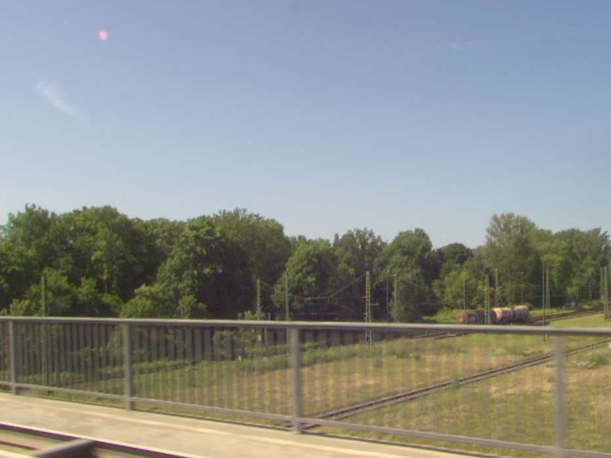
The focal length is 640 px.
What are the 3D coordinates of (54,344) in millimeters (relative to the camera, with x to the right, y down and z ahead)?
(-3018, 1353, 7930)

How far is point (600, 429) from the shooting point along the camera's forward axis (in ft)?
130

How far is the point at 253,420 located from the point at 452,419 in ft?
47.6

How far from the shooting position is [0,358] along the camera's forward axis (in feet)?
29.0

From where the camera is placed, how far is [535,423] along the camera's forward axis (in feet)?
137

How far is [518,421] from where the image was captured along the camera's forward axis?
43.2 metres

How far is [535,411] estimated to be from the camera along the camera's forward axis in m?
46.1

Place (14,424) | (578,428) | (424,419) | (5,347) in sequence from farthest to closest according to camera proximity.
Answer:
(424,419)
(578,428)
(5,347)
(14,424)

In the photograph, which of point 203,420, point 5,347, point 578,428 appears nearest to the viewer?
point 5,347

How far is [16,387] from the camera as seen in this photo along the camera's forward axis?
337 inches

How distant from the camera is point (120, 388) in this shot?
7.22 m

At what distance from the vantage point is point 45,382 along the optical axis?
8.18 meters

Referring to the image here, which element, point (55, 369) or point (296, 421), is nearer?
point (55, 369)

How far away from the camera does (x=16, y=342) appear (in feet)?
28.2

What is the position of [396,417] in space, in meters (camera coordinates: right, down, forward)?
(6.58, 13.09, 45.16)

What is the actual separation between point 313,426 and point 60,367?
129 ft

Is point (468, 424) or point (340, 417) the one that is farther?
point (340, 417)

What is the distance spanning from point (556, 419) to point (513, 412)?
3.31 m

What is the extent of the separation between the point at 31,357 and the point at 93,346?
1.14 m

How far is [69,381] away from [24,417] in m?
0.82

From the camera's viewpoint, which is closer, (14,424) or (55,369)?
(14,424)

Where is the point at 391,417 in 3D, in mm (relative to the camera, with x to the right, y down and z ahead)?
(6319, 13145, 45360)

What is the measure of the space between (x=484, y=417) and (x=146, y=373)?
138 ft
